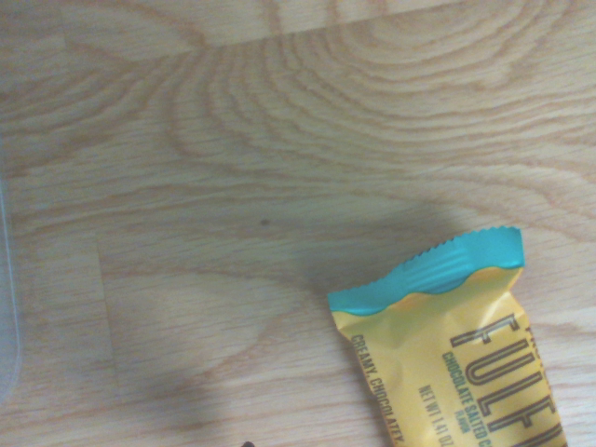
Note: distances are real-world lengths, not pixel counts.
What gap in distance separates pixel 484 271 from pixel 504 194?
0.126ft

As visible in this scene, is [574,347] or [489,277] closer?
[489,277]

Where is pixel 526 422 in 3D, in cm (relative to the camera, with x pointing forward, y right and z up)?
(15.7, 6.3, -5.6)

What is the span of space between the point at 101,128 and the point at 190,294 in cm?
6.2

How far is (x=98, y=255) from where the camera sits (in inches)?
7.20

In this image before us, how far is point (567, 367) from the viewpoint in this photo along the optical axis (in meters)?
0.184

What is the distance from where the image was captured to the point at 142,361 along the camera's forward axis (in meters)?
0.179

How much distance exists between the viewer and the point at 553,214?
0.190 metres

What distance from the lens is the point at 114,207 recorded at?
0.185 metres

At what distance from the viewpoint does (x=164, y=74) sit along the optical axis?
0.625 ft

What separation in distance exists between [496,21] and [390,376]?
4.92 inches

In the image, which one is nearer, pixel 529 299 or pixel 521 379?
pixel 521 379

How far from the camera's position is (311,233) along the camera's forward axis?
0.186 m

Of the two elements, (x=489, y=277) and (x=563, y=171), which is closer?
(x=489, y=277)

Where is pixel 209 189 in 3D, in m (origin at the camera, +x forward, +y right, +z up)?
(0.187, -0.030, 0.010)

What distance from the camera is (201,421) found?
17.8 centimetres

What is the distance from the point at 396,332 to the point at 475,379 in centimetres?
2.5

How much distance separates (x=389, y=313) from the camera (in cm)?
16.9

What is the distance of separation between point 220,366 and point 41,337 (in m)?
0.057

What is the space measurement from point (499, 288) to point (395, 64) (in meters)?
0.083

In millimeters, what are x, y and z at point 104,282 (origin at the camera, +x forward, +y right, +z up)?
(182, -62, -21)
